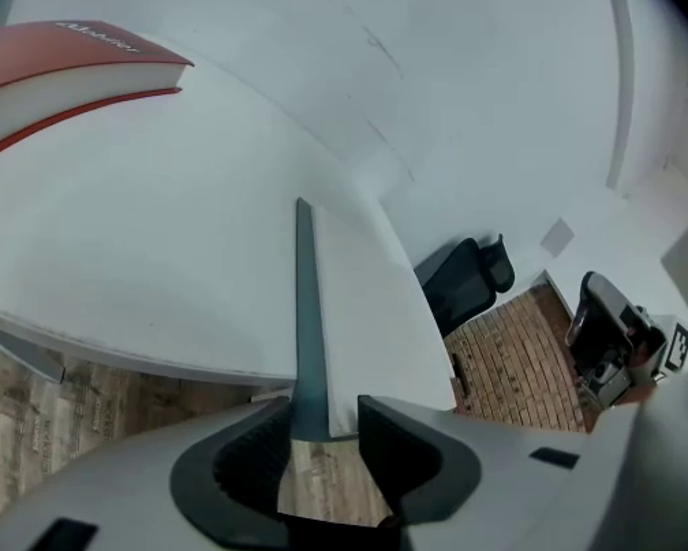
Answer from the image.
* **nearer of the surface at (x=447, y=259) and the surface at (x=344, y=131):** The surface at (x=344, y=131)
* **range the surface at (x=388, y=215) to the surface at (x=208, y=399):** 955 mm
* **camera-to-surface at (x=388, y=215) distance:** 781 mm
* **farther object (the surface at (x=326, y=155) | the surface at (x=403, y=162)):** The surface at (x=403, y=162)
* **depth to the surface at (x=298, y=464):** 649 mm
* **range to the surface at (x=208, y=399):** 559 mm
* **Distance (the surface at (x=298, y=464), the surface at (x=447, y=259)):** 1125 mm
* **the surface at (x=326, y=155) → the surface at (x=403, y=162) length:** 267 mm
